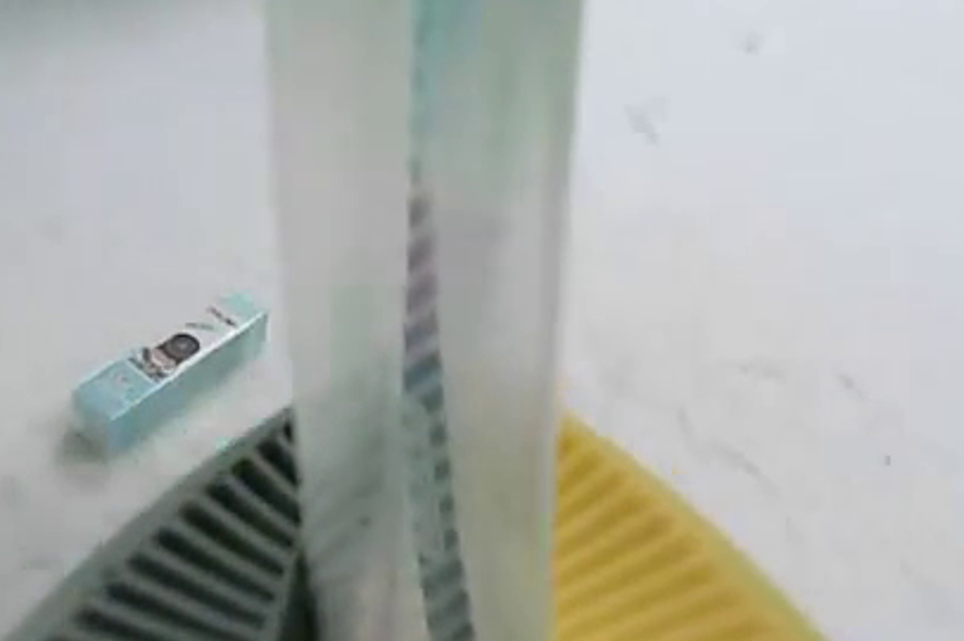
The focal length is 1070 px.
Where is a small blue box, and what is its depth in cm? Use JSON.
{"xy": [146, 385], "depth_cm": 29.7}
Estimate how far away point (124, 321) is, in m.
0.328
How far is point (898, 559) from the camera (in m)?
0.301
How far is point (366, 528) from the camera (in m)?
0.091
